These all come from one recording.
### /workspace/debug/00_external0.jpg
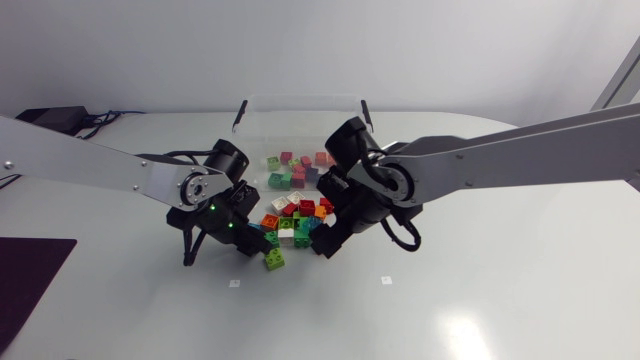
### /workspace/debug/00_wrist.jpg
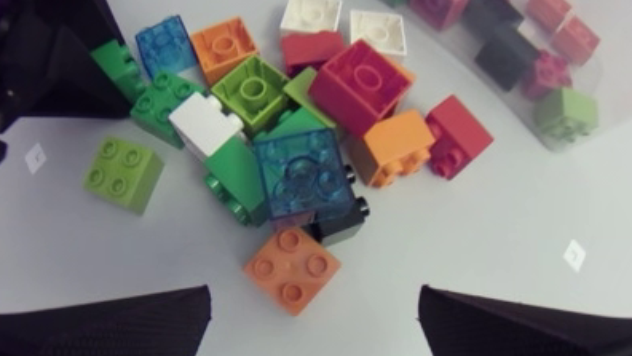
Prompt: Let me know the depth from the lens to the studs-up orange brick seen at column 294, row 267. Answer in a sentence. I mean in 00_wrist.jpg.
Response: It's about 152 mm away.

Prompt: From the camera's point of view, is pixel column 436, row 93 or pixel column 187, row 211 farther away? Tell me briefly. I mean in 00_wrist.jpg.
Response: Pixel column 436, row 93, I'd say.

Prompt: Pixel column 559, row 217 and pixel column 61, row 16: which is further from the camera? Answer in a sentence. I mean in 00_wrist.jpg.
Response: Pixel column 559, row 217 is more distant.

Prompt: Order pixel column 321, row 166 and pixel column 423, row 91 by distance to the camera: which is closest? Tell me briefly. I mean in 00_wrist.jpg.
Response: Going with pixel column 321, row 166.

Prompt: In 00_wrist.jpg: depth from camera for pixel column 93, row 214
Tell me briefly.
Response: Roughly 175 mm from the viewpoint.

